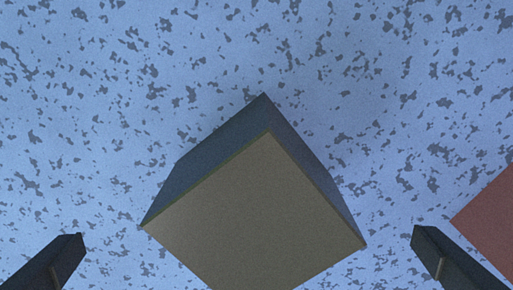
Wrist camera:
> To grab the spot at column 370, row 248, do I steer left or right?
right
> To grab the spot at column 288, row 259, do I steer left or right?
right
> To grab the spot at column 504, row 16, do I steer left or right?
right
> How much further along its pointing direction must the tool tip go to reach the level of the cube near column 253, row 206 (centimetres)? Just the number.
0.8
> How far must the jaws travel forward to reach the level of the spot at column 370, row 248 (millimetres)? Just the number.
63
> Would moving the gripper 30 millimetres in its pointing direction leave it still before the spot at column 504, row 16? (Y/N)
Y
